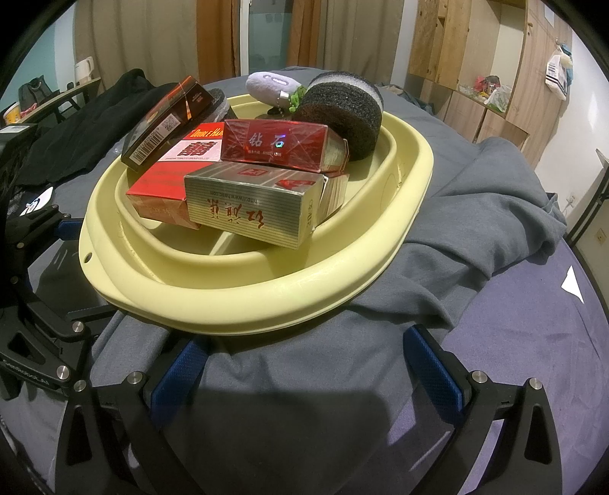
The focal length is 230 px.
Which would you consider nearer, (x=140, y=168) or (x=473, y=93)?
(x=140, y=168)

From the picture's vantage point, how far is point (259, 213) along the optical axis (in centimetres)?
8.2

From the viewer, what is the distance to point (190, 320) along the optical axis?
75 mm

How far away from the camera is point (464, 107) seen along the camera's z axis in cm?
120.6

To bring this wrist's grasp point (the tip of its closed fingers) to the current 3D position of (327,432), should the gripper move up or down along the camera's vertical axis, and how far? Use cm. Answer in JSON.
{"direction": "down", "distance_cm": 3.5}

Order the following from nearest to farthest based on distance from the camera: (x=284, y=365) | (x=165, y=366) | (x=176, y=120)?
1. (x=165, y=366)
2. (x=284, y=365)
3. (x=176, y=120)

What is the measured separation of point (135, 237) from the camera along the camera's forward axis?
0.375 feet

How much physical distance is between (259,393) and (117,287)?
2.95 inches

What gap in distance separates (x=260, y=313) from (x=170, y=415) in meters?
0.05

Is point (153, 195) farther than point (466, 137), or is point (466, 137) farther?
point (466, 137)

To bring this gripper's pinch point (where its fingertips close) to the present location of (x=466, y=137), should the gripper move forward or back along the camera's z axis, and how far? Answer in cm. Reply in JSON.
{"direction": "forward", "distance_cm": 117.9}

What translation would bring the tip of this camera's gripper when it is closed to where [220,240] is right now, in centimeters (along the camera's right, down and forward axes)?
(-5.1, -4.7, 0.1)

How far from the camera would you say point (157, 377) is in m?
0.07

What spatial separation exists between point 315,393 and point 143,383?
68 mm

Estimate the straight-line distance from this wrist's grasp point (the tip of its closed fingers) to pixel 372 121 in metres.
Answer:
0.14

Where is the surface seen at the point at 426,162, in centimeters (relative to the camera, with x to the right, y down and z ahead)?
(7.2, -5.8, 12.4)

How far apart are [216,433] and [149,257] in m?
0.10

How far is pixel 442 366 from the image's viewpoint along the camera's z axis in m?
0.08

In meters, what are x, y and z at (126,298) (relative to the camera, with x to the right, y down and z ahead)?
(-0.074, 0.016, 0.076)

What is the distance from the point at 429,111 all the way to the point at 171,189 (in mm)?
1922

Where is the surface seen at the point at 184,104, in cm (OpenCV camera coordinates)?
(-9.2, -11.6, 13.4)

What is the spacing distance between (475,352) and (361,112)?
165mm

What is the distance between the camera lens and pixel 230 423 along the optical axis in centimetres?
7.7

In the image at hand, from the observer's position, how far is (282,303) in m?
0.08

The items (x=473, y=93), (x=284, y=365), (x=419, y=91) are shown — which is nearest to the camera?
(x=284, y=365)

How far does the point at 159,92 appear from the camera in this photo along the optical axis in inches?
14.73

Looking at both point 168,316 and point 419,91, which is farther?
point 419,91
